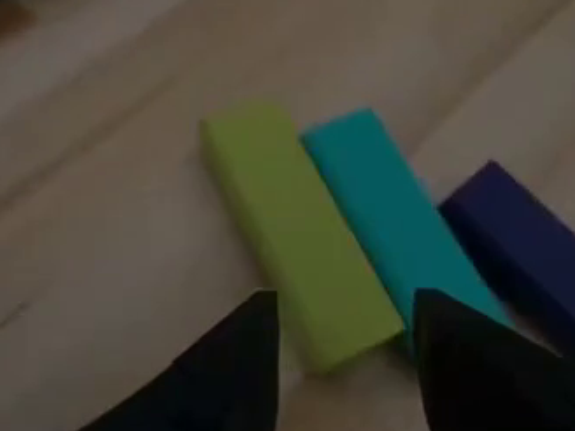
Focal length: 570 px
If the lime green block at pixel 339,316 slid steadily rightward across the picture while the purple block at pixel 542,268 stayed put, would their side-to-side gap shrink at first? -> yes
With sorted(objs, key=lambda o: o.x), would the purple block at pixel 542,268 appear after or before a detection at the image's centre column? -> after
